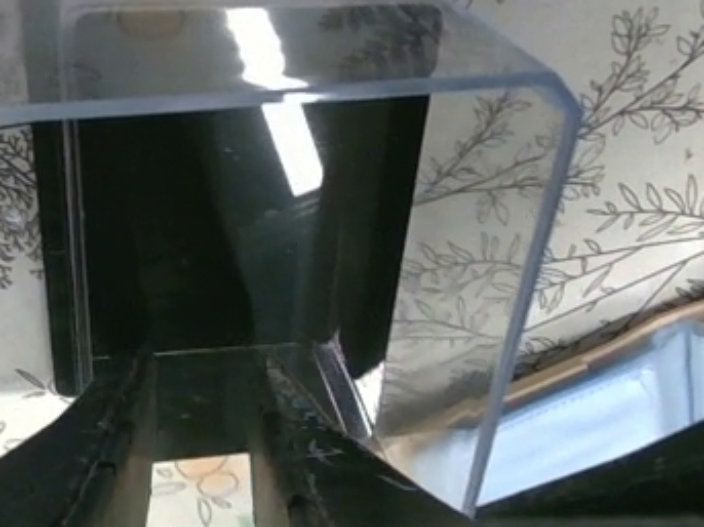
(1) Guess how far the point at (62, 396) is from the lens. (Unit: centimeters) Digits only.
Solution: 18.3
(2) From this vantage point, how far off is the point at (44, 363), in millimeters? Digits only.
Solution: 177
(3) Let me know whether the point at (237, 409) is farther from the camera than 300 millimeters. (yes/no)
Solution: No.
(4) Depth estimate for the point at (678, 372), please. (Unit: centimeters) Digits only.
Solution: 22.3
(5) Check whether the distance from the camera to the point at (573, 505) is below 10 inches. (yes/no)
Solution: Yes.
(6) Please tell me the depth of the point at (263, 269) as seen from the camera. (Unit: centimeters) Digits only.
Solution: 15.7
